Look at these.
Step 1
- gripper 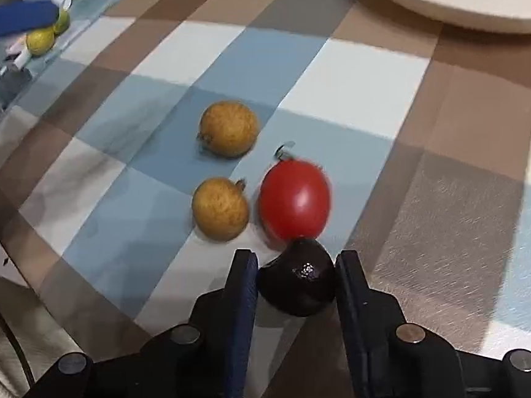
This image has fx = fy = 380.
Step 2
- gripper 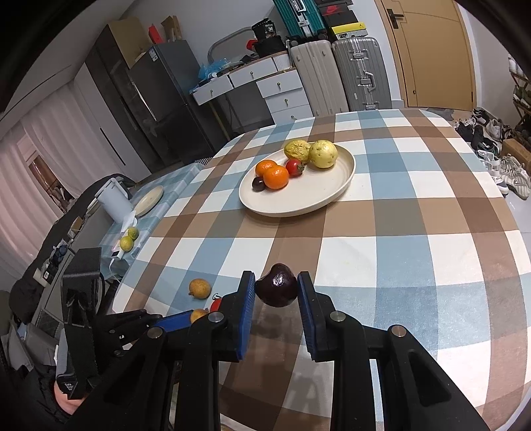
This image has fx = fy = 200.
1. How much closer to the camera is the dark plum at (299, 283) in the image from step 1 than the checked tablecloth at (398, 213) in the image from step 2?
0.111 m.
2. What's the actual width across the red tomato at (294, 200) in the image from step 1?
0.030 m.
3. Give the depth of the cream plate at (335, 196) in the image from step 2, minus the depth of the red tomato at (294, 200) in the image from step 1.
0.114 m.
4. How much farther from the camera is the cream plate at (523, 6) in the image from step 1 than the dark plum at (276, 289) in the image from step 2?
0.099 m.
